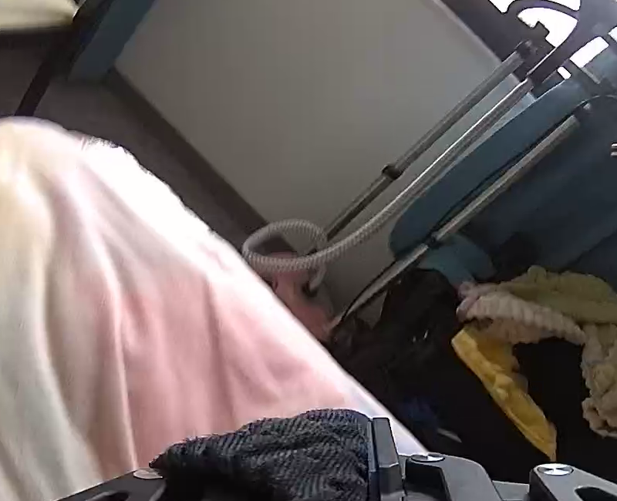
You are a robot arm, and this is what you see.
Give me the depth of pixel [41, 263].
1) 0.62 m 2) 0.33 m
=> 2
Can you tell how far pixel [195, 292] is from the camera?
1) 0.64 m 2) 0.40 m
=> 2
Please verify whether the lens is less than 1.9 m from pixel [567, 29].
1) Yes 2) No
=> 1
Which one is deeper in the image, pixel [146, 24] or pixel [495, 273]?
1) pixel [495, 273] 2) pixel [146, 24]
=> 2
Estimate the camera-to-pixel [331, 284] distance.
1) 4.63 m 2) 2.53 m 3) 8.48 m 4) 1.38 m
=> 4
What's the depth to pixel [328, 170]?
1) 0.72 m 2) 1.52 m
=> 2
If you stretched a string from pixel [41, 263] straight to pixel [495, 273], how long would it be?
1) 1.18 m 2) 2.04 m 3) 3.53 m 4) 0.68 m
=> 1
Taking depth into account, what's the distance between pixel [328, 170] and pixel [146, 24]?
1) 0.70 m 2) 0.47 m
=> 1
